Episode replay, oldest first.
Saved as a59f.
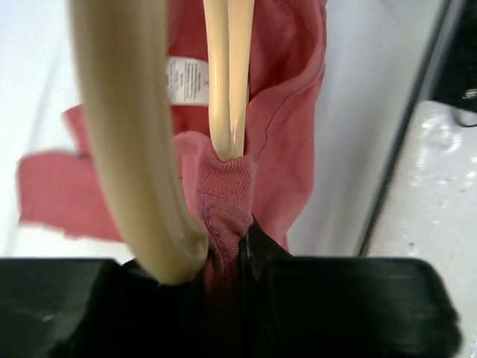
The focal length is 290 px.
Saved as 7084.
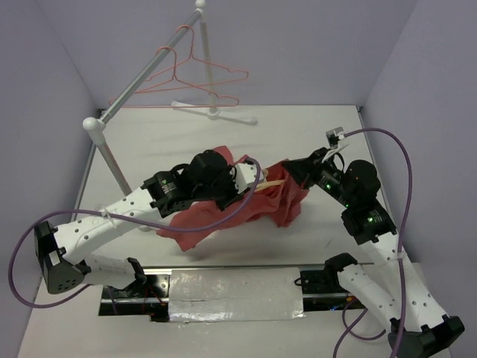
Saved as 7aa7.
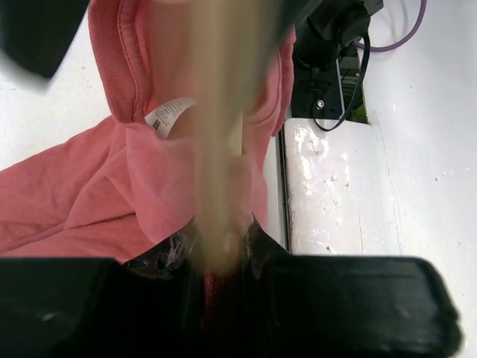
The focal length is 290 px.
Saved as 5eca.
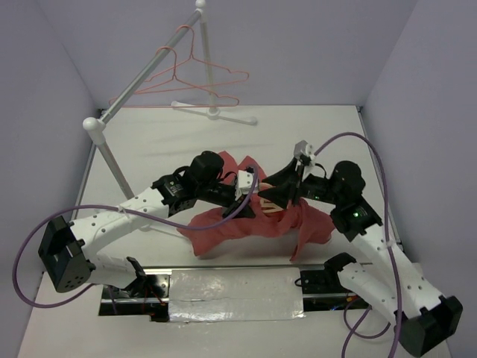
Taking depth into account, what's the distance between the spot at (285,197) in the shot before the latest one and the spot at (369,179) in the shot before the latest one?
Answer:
121 millimetres
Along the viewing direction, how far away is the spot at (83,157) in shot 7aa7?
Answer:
327 millimetres
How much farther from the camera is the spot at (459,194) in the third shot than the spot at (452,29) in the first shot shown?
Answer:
59 millimetres
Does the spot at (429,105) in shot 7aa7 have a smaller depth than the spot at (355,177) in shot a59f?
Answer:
no
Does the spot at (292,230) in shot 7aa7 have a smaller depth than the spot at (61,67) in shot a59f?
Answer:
yes
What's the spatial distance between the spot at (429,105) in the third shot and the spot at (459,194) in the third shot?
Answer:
140 millimetres
